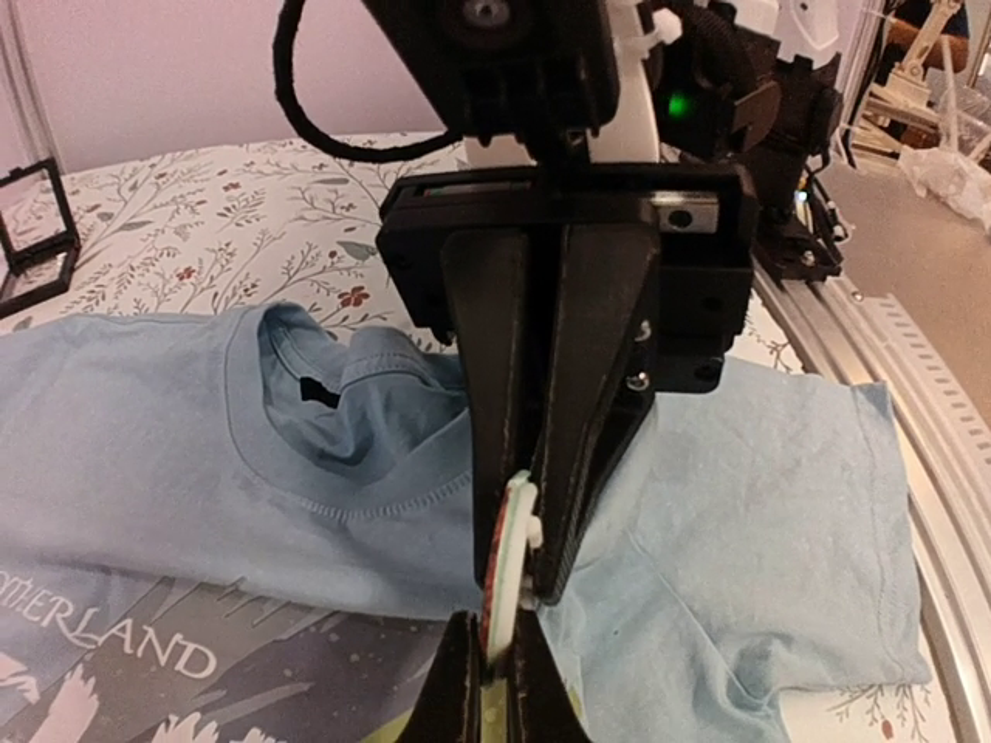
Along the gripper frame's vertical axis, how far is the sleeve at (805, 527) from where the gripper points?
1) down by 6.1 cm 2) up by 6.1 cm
1)
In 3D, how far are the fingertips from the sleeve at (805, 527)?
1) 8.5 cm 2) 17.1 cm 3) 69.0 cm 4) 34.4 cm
2)
